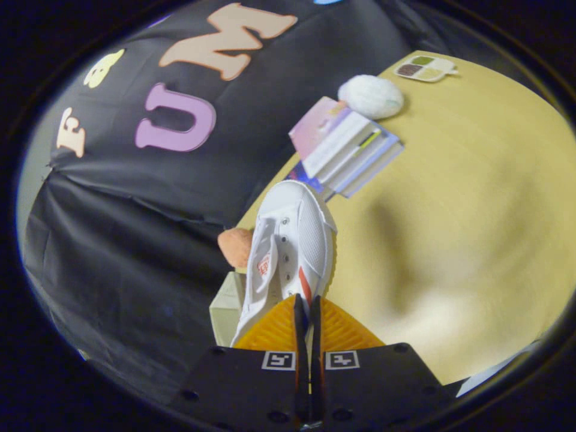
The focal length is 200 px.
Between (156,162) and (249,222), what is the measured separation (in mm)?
500

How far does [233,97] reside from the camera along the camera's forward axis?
0.52m

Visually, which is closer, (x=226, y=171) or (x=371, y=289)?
(x=371, y=289)

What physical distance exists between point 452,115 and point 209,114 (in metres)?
0.69

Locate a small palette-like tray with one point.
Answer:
(425, 68)

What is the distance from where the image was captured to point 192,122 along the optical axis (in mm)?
563

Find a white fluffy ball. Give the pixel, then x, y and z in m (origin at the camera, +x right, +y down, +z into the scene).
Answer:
(371, 96), at (0.152, -0.272, 0.290)

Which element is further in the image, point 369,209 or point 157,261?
point 157,261

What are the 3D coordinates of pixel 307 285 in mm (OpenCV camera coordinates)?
(13, 58, 135)

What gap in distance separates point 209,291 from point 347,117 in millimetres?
831

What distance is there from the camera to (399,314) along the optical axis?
0.740ft

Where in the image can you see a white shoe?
(293, 252)

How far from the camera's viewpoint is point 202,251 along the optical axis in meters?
0.83

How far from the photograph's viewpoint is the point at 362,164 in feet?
1.09

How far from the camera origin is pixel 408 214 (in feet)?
0.88

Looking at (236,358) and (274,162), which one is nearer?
(236,358)

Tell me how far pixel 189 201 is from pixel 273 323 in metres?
0.86

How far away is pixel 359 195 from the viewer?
360 millimetres

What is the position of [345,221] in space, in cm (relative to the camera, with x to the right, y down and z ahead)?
(11.2, 1.1, 37.1)

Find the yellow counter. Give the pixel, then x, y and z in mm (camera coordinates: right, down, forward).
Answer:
[479,228], at (254, 15, 169)

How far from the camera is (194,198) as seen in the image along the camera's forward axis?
82.1cm
